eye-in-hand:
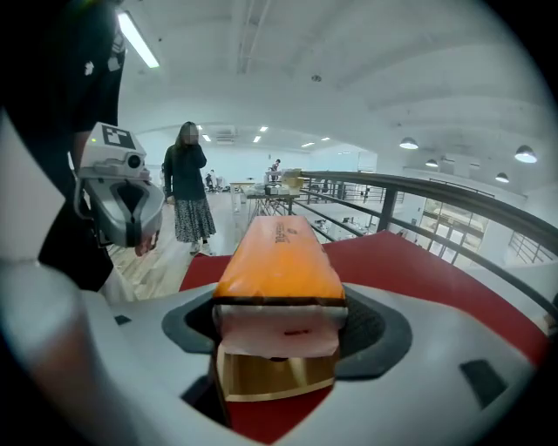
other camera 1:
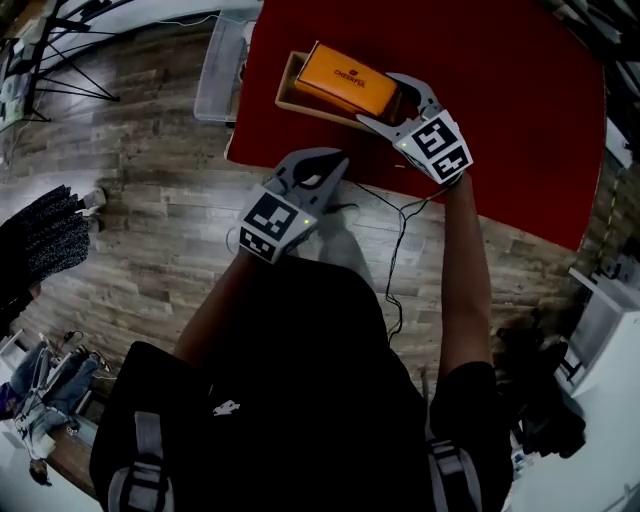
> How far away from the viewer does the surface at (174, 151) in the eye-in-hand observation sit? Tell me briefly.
Close to 44.3 in.
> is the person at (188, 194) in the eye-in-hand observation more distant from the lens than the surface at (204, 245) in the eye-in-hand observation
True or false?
False
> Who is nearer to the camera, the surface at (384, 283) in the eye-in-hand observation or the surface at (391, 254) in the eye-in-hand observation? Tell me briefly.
It's the surface at (384, 283) in the eye-in-hand observation.
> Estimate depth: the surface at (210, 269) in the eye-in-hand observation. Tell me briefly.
11.9 in.
